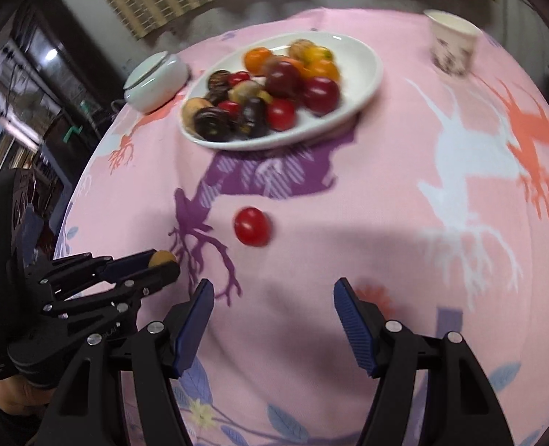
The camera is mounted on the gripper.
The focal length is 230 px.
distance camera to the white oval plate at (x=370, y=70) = 19.2 centimeters
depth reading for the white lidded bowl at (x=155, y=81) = 30.3 centimeters
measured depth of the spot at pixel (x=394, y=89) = 19.7 centimeters
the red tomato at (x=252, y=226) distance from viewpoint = 16.6 centimeters
